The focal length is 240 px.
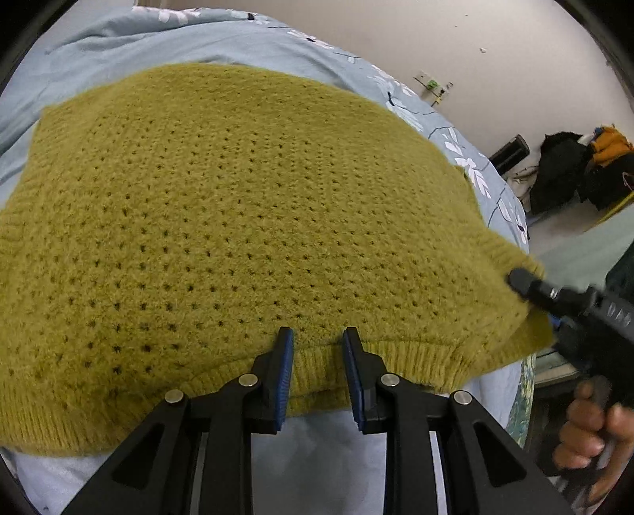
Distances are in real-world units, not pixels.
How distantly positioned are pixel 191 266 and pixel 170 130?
103 mm

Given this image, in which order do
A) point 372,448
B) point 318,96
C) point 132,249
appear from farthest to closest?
point 318,96 → point 372,448 → point 132,249

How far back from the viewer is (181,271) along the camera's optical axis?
4.15 inches

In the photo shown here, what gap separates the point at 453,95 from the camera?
3.749ft

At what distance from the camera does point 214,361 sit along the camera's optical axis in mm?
101

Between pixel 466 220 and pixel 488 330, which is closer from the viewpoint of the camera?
pixel 488 330

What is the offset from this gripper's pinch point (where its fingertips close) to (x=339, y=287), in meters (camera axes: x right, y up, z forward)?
(0.014, 0.026, 0.002)

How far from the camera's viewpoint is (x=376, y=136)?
0.182 metres

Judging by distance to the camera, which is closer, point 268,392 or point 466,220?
point 268,392

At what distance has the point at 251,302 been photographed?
0.115 meters

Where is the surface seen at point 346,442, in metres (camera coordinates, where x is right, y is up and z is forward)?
(0.020, -0.106, 0.122)

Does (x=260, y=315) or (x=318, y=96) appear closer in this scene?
(x=260, y=315)

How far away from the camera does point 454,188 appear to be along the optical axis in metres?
0.200

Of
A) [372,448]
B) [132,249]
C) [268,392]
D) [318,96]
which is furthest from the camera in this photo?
[318,96]

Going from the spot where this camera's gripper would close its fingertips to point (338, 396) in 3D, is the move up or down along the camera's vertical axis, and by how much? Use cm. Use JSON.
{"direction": "down", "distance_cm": 3.3}

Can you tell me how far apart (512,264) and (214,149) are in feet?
0.797

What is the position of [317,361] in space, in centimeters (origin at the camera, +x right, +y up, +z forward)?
(0.1, -4.5, 11.8)

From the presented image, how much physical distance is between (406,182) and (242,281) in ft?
0.474

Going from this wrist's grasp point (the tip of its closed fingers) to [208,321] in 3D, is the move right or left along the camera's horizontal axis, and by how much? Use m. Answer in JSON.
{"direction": "left", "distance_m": 0.049}

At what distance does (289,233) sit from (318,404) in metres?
0.095

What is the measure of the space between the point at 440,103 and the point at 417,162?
1.701 m

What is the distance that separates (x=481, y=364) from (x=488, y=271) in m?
0.074

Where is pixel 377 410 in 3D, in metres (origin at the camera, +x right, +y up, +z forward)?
(0.021, -0.046, 0.070)

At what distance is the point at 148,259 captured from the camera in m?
0.100

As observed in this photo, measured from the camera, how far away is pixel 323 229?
0.140m

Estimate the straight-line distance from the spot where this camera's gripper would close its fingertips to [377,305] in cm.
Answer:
3.9

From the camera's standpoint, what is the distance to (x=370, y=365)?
0.298ft
